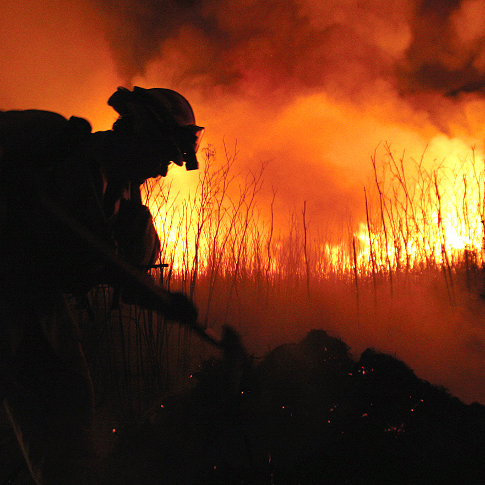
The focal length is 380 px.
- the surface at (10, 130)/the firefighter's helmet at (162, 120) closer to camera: the surface at (10, 130)
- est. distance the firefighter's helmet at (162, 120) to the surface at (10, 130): 0.405 m
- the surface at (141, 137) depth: 1.102 m
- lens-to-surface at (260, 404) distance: 1.434 m
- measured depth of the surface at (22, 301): 0.957 m
